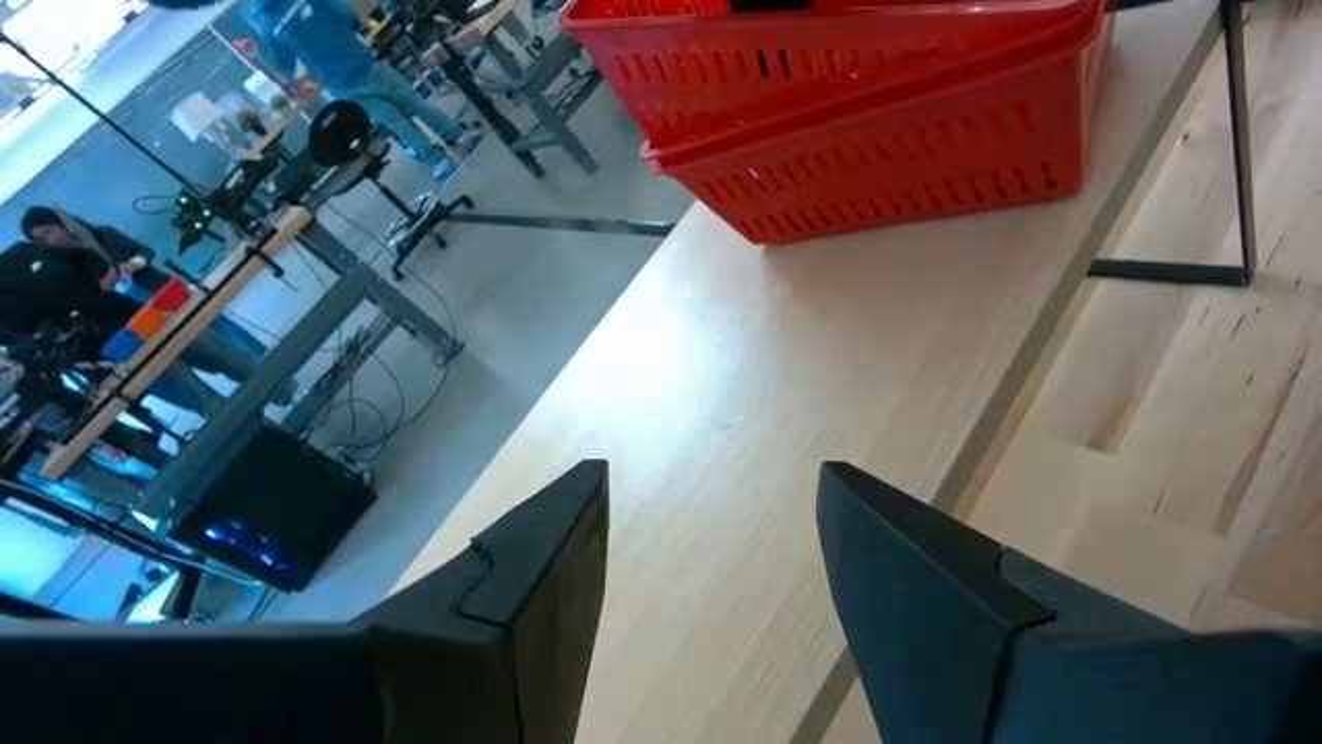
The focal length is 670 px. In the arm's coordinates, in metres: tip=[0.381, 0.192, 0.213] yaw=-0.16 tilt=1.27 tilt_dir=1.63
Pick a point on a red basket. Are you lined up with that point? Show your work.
Red basket: at (953, 143)
Going straight down, the gripper lands at: (904, 674)
Gap right in the picture ≈ 0.068 m
Gap up in the picture ≈ 0.133 m
Picture right, in the arm's axes = (cos(yaw), sin(yaw)) = (cos(-0.16), sin(-0.16)) = (0.987, -0.159)
Picture up, in the arm's axes = (-sin(yaw), cos(yaw)) = (0.159, 0.987)
Move = gap right · picture right + gap up · picture up = 0.068 · (0.987, -0.159) + 0.133 · (0.159, 0.987) = (0.088, 0.120) m
New position = tip + move = (0.381, 0.192) + (0.088, 0.120) = (0.469, 0.312) m
Length of the move = √(0.088² + 0.120²) = 0.149 m
Lined up (within 0.02 m)? 0.149 ≥ 0.02, so no
